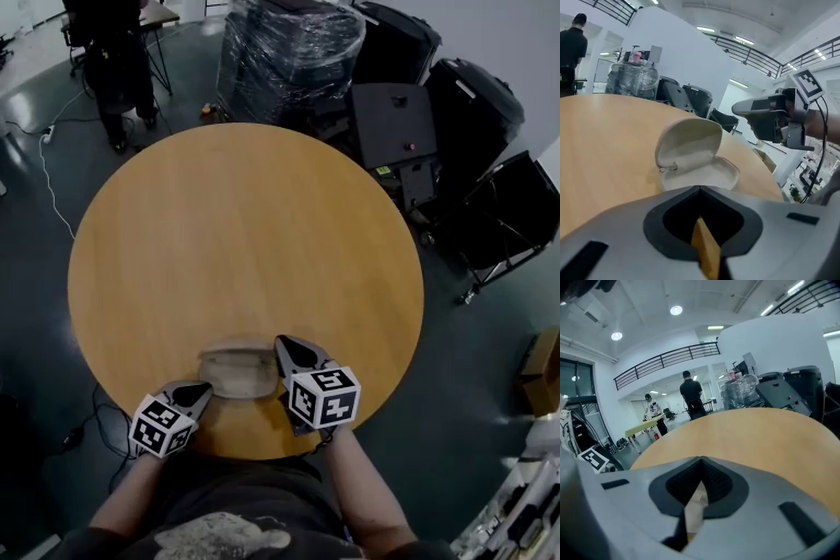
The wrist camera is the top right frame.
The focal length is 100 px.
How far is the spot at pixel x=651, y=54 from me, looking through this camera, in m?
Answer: Around 1.698 m
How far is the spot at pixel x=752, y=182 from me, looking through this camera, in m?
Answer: Around 0.230 m
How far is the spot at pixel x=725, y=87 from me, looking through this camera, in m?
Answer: Around 2.243 m
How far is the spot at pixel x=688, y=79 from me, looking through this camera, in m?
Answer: Around 2.165 m
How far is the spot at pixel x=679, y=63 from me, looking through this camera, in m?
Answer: Around 1.999 m
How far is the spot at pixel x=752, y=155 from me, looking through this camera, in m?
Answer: Around 0.430 m
